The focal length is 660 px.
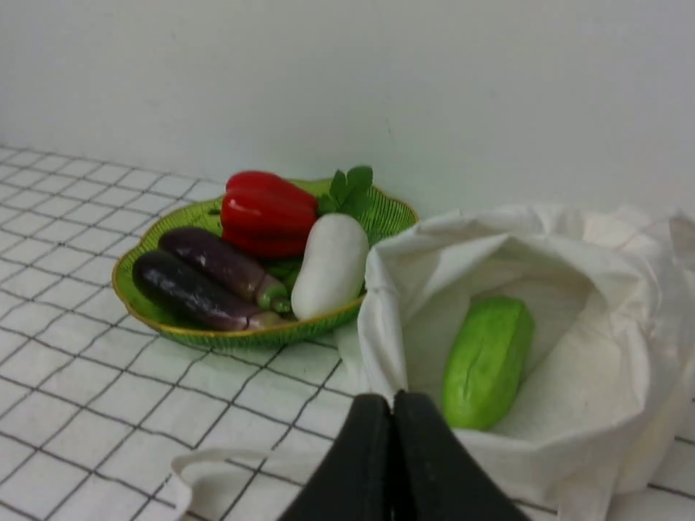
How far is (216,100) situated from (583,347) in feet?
1.442

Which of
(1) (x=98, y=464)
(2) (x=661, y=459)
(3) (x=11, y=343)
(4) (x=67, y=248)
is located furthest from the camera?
(4) (x=67, y=248)

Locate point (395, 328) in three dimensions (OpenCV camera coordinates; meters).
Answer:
(0.029, 0.041, 0.395)

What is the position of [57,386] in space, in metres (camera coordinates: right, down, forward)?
(-0.216, 0.094, 0.498)

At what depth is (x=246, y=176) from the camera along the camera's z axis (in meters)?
0.584

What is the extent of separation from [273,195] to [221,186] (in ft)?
0.671

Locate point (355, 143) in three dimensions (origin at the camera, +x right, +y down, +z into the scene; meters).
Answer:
(0.007, -0.113, 0.639)

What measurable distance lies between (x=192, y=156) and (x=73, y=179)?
0.181 meters

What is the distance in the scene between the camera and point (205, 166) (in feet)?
2.458

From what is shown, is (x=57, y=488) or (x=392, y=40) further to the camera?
(x=392, y=40)

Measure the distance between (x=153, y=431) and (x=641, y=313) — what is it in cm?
32.0

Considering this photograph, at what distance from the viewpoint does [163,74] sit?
697 mm

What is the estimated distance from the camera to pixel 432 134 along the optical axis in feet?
1.949

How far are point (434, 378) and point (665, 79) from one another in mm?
278

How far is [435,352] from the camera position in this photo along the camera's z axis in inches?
17.95

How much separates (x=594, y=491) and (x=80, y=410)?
13.57 inches

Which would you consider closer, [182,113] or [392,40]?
[392,40]

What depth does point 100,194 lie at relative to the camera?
0.780m

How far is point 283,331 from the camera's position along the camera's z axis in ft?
1.507

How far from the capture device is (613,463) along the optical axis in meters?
0.349

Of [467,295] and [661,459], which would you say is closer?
[661,459]

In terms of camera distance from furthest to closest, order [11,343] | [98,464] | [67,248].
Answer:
[67,248], [11,343], [98,464]

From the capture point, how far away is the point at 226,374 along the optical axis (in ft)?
1.574
